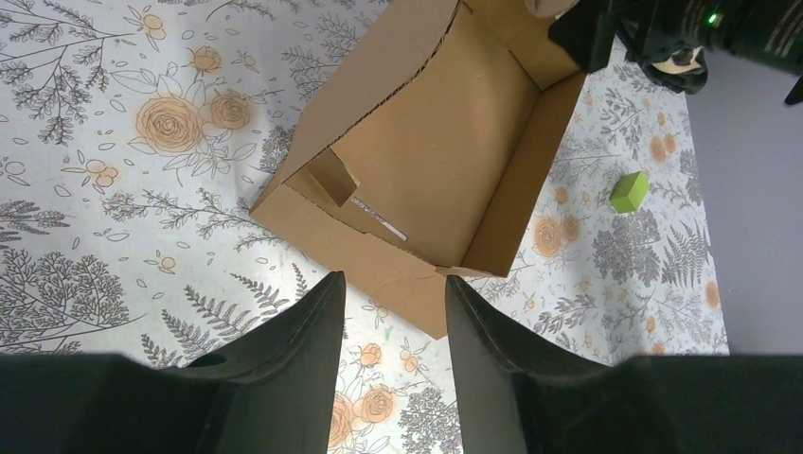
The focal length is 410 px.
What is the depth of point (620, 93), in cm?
55.5
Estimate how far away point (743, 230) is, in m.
0.638
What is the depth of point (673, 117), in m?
0.621
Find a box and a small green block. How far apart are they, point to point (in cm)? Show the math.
Box: at (400, 196), depth: about 35.3 cm
Small green block: at (631, 188), depth: about 49.8 cm
Gap in the image plane: about 28.4 cm
Depth gap = 49.8 - 35.3 = 14.5 cm
Distance = sqrt(gap in the image plane^2 + depth gap^2) = sqrt(28.4^2 + 14.5^2) = 31.9 cm
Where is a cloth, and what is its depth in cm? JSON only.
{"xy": [157, 89], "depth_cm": 27.0}
